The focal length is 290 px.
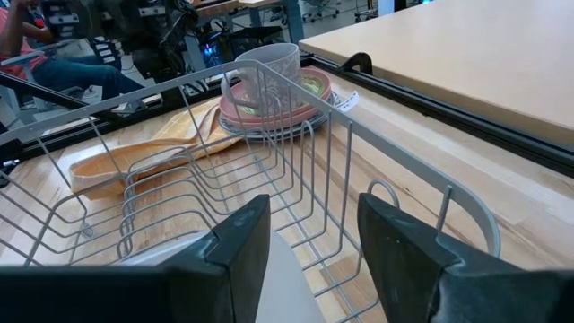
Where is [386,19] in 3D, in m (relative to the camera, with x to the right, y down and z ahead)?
(0.381, -0.539, 1.093)

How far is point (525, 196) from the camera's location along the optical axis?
283 millimetres

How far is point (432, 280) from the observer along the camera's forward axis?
0.06 meters

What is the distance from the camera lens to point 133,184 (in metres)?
0.41

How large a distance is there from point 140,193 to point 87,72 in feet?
7.70

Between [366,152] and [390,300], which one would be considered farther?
[366,152]

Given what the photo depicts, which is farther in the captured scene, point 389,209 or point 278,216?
point 278,216

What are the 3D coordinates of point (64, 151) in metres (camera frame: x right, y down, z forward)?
(-0.505, -0.023, 0.653)

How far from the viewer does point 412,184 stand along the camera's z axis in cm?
33.1

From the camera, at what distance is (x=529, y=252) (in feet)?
0.77

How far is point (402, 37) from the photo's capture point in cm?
85.6

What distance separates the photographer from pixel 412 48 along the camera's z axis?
2.440ft

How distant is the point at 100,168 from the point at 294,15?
2.38 metres

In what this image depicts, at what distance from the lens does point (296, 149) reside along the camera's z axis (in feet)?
1.48

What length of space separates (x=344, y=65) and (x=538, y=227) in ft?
1.62

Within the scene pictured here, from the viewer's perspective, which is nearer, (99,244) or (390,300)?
(390,300)

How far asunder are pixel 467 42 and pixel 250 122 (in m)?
0.60

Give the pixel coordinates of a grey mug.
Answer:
(283, 64)
